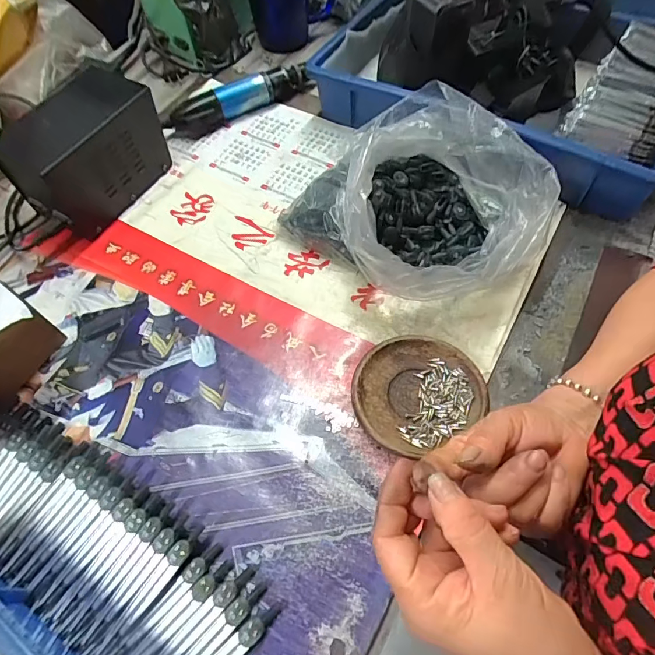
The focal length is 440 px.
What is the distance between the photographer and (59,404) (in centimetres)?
41.5

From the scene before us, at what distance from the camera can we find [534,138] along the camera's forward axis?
0.446 m

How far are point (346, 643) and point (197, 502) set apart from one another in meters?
0.155

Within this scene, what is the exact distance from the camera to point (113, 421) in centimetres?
40.5

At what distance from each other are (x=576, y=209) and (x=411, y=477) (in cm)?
40.1

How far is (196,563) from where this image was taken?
0.338 metres

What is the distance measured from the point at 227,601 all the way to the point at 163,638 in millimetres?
51

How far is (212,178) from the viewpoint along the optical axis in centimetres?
55.2

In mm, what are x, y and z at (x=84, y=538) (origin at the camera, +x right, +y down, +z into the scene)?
(-192, 167, 347)

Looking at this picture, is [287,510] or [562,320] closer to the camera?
[287,510]

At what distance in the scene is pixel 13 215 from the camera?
1.743ft

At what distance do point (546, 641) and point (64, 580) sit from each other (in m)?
0.336

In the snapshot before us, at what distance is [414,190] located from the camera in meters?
0.471

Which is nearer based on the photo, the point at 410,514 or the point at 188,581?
the point at 410,514

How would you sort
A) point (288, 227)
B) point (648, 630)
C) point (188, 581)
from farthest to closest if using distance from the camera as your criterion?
point (288, 227)
point (188, 581)
point (648, 630)

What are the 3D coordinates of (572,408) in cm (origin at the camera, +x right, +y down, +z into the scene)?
(17.7, 5.9, 31.6)

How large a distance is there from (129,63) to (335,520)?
0.690 meters

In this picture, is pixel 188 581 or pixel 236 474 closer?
pixel 188 581

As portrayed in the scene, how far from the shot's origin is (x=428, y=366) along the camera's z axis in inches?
16.05

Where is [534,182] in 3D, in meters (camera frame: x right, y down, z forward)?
(0.204, -0.143, 0.432)

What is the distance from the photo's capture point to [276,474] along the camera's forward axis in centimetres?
37.5

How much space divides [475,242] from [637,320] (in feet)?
0.544

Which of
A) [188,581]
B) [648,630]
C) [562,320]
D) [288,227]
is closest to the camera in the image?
[648,630]
